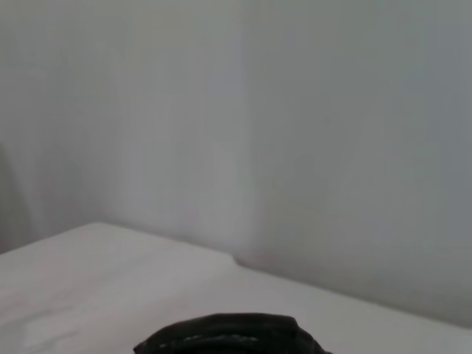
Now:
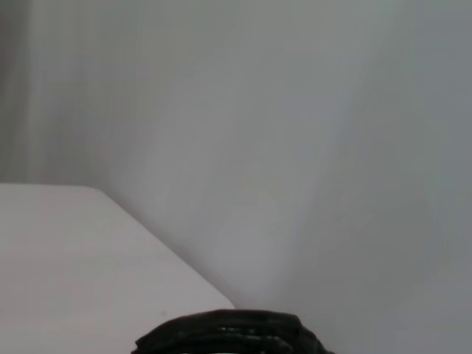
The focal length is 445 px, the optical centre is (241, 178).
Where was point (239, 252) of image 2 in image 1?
[218, 212]
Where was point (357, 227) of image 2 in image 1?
[282, 149]
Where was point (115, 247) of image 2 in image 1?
[126, 253]
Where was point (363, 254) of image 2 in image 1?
[295, 166]
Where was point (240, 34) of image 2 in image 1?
[145, 48]
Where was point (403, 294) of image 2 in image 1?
[329, 180]
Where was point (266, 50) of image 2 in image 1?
[168, 51]
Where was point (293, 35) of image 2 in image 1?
[180, 31]
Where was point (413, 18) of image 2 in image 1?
out of view
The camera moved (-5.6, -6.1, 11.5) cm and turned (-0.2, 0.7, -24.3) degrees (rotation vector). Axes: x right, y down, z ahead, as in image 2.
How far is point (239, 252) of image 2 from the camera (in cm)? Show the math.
Same point in image 1: (218, 212)
Lens distortion: small
Corrected for the turn = (218, 212) rotated by (0.2, -0.7, 24.3) degrees = (201, 197)
Disparity in y = 197 − 252 = -55 px
Pixels from centre = 197 − 178 = 19 px
Depth = (focal length × move down − pixels from centre × move ahead) ÷ disparity = (445 × (-6.1) − 19 × 11.5) ÷ (-55) = (-2714.5 − 218.5) ÷ (-55) = -2933 ÷ (-55) = 53.3 cm
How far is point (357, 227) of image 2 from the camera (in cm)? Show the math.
Same point in image 1: (282, 149)
Lens distortion: small
Corrected for the turn = (282, 149) rotated by (0.2, -0.7, 24.3) degrees = (285, 166)
Disparity in x = 285 − 357 = -72 px
Pixels from centre = 285 − 241 = 44 px
Depth = (focal length × move right − pixels from centre × move ahead) ÷ disparity = (445 × (-5.6) − 44 × 11.5) ÷ (-72) = (-2492 − 506) ÷ (-72) = -2998 ÷ (-72) = 41.6 cm
